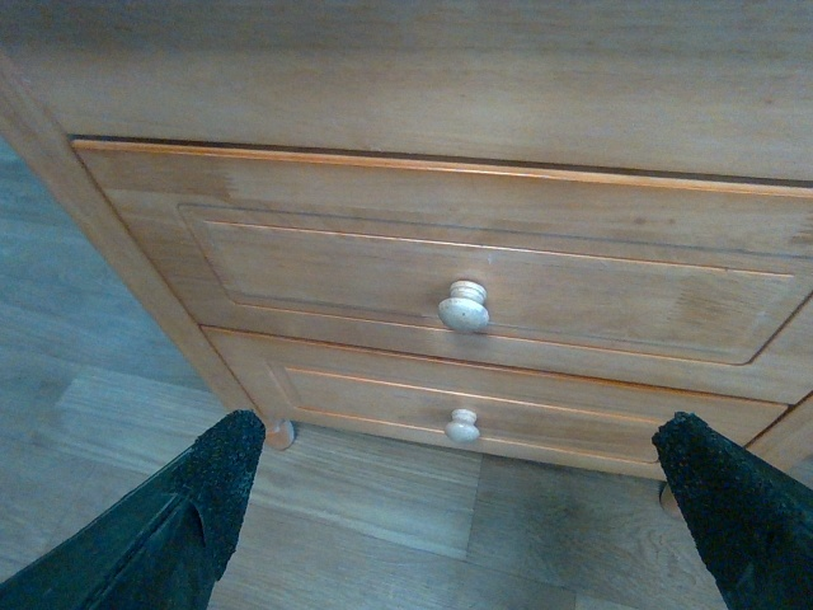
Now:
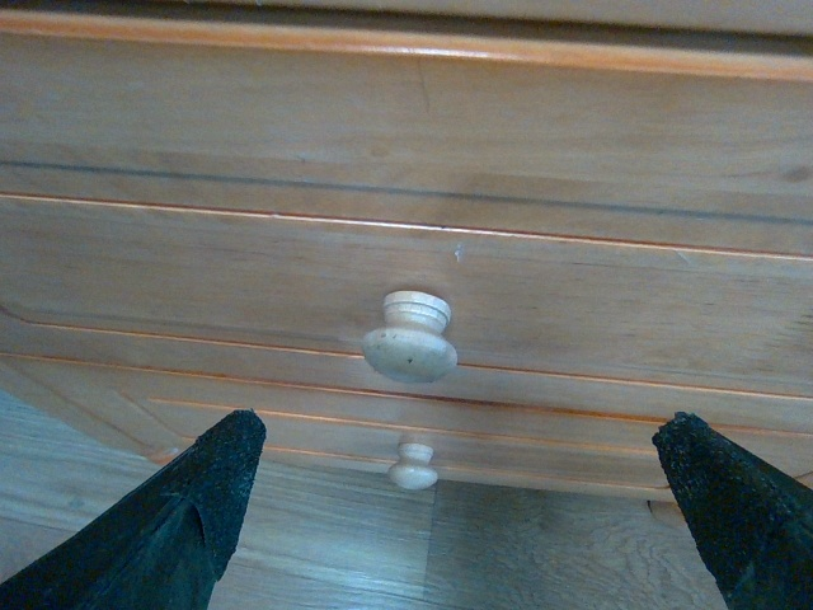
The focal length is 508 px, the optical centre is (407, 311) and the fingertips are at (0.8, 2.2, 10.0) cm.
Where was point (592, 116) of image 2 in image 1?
[543, 196]
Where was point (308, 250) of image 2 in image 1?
[412, 257]
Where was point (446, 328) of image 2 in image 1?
[484, 303]
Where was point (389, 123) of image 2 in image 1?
[458, 197]
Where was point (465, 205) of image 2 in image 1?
[492, 234]
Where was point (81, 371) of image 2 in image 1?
[250, 342]
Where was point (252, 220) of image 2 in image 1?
[387, 240]
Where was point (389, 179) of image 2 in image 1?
[456, 222]
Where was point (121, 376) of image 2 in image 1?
[274, 347]
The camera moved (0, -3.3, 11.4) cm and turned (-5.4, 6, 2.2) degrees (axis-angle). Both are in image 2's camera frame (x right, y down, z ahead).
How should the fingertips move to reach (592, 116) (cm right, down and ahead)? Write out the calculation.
Match in image 1: (543, 196)
Lens distortion: small
Without the rotation = (543, 196) rotated by (5.4, -6, -2.2) degrees = (485, 143)
Shift in x = 485 - 592 = -107 px
Pixels from centre = 485 - 407 = 78 px
Depth = (focal length * move right - pixels from centre * move ahead) / shift = (508 * 0 - 78 * 11.4) / (-107) = (0 - 889.2) / (-107) = -889.2 / (-107) = 8.3 cm
Right of the camera = (x - centre x) * depth / focal length = (592 - 407) * 8.3 / 508 = 3.0 cm
Down from the camera = (y - centre y) * depth / focal length = (116 - 311) * 8.3 / 508 = -3.2 cm
Offset = (right, down, depth) - fingertips = (3.0, -3.2, 8.3) - (0.8, 2.2, 10.0) = (2.2, -5.4, -1.7) cm
Between the fingers? no
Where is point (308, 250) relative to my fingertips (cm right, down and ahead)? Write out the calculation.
Match in image 1: (412, 257)
Lens distortion: small
Without the rotation = (412, 257) rotated by (5.4, -6, -2.2) degrees = (355, 208)
Shift in x = 355 - 308 = 47 px
Pixels from centre = 355 - 407 = -52 px
Depth = (focal length * move right - pixels from centre * move ahead) / shift = (508 * 0 - (-52) * 11.4) / 47 = (0 - (-592.8)) / 47 = 592.8 / 47 = 12.6 cm
Right of the camera = (x - centre x) * depth / focal length = (308 - 407) * 12.6 / 508 = -2.5 cm
Down from the camera = (y - centre y) * depth / focal length = (250 - 311) * 12.6 / 508 = -1.5 cm
Offset = (right, down, depth) - fingertips = (-2.5, -1.5, 12.6) - (0.8, 2.2, 10.0) = (-3.3, -3.7, 2.6) cm
Between the fingers? no
